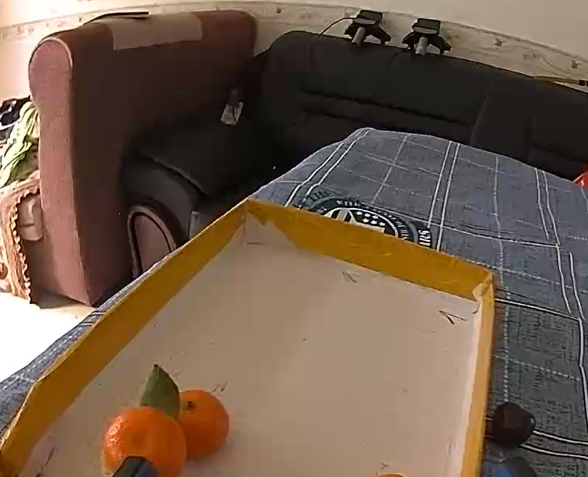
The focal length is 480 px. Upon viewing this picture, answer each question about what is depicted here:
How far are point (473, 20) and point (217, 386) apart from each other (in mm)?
1759

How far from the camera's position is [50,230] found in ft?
4.734

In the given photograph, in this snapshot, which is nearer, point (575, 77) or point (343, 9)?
point (575, 77)

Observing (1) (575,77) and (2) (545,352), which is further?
(1) (575,77)

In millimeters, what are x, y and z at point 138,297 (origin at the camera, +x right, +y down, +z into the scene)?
(-105, 37, 311)

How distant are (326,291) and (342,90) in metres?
1.376

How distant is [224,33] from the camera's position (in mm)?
1712

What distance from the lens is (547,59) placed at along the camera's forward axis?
153.8cm

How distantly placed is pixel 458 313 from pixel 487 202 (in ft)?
0.997

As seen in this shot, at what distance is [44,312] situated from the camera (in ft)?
5.020

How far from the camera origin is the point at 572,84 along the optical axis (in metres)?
1.523

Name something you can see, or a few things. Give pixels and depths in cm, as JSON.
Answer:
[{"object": "yellow tray", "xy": [376, 251], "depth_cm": 41.3}]

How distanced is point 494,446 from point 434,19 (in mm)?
1751

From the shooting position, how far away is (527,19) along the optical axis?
151.1 cm

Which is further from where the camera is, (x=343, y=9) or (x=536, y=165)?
(x=343, y=9)

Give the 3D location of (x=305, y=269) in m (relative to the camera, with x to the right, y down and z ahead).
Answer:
(0.010, 0.027, 0.417)

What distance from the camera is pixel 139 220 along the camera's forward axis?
1499 mm

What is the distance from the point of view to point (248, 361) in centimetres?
31.2
